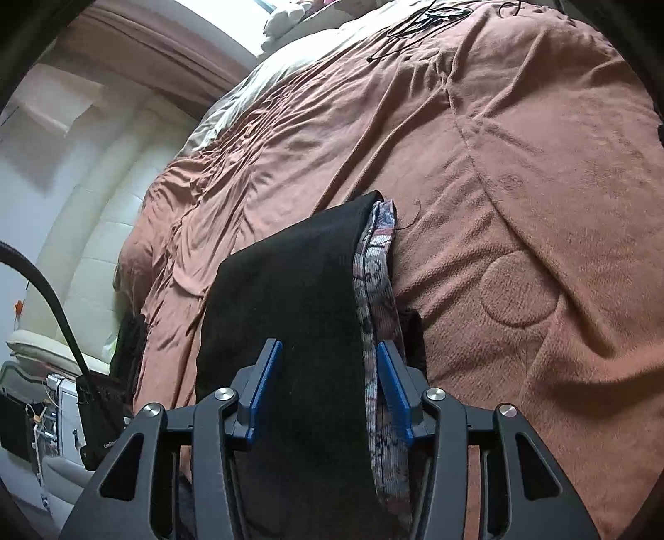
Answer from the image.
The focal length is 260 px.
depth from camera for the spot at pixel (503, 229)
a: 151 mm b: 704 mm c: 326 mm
a
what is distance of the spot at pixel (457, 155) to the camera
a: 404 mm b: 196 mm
b
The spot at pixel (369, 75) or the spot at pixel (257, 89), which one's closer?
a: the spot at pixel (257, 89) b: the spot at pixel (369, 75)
b
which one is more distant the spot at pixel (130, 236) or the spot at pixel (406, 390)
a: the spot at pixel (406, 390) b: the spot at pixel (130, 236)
b
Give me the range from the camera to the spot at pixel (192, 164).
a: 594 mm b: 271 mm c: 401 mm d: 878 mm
d
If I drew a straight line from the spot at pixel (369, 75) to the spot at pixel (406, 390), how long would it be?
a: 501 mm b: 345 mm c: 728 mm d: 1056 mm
a
